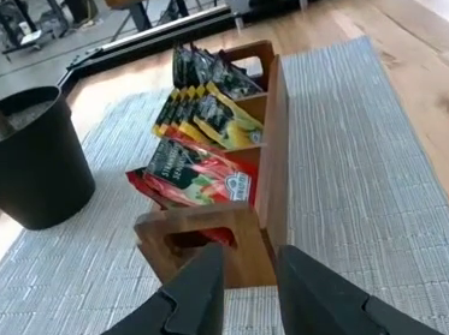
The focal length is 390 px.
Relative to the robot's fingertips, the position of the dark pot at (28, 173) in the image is higher.
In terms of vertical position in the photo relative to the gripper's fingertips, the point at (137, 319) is further down.
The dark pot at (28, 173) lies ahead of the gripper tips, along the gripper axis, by 22.2 cm.
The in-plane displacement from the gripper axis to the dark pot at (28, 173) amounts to 17.7 cm left and 3.9 cm down.
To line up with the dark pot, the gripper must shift left.
